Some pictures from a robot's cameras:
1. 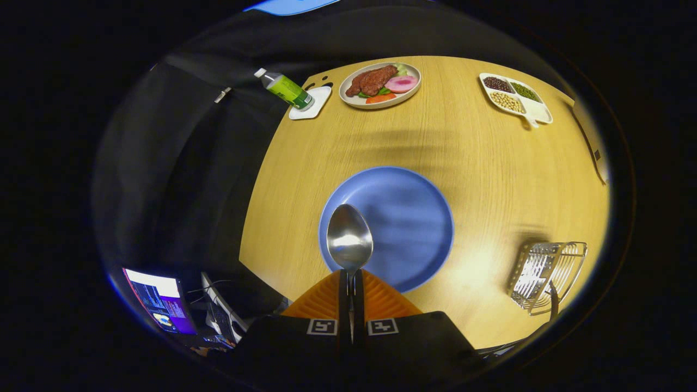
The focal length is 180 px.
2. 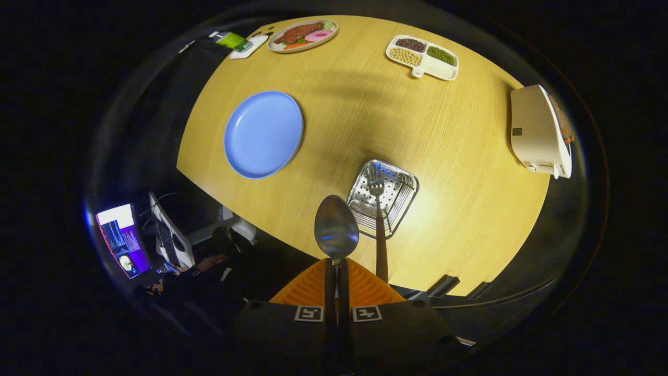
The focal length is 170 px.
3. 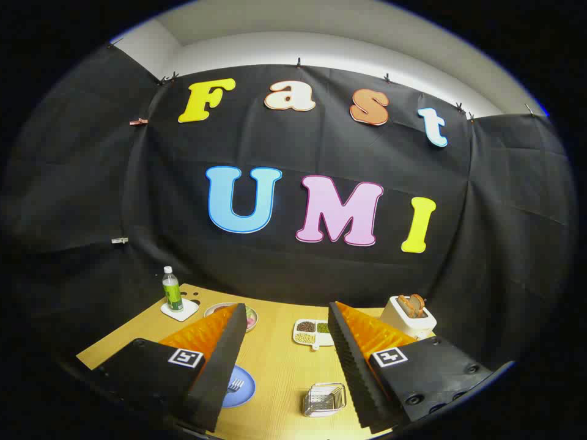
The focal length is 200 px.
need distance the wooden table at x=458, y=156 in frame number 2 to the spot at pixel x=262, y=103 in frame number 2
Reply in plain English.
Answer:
Straight line: 410 millimeters.
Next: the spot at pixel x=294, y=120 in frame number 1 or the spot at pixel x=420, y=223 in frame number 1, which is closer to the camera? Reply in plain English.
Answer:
It looks like the spot at pixel x=420, y=223 in frame number 1 is nearer.
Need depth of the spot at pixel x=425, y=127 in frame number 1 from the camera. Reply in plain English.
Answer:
Depth: 275 millimeters.
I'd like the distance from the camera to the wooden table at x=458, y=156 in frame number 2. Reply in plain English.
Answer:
Depth: 239 millimeters.
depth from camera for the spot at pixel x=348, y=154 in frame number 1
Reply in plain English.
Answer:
Looks like 345 millimeters.
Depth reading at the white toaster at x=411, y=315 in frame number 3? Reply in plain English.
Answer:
I'd estimate 449 millimeters.
